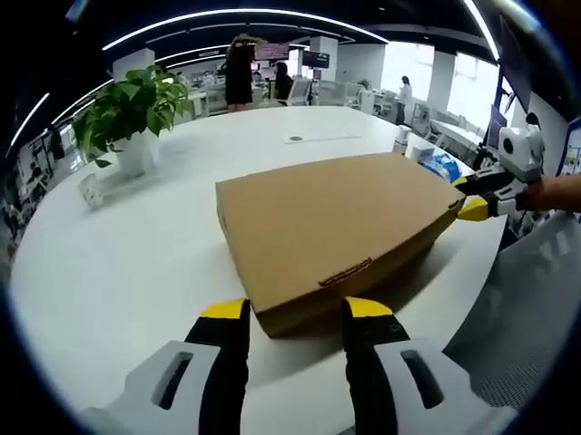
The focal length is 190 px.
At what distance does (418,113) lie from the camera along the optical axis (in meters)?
3.633

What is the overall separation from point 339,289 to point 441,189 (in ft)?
0.649

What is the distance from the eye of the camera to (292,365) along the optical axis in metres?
0.143

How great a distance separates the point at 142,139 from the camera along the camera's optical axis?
34.1 centimetres

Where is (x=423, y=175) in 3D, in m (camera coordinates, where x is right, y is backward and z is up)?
(0.176, -0.223, 0.057)

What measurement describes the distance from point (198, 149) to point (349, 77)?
6.650m

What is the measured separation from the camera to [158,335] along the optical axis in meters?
0.141

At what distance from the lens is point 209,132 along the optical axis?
0.632 metres

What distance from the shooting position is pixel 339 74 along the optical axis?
5288mm

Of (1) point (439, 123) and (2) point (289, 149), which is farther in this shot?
(1) point (439, 123)

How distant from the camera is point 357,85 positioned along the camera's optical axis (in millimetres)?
3084

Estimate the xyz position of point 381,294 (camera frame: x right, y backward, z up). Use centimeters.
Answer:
(10.1, -20.2, -9.5)

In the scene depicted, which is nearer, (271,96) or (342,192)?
(342,192)

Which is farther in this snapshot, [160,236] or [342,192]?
[160,236]

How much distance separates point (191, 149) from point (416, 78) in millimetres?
5764

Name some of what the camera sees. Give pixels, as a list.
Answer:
- leafy potted plant (132, 113)
- round white table (127, 272)

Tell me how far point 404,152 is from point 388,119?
4793 mm

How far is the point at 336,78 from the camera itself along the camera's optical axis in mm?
5286
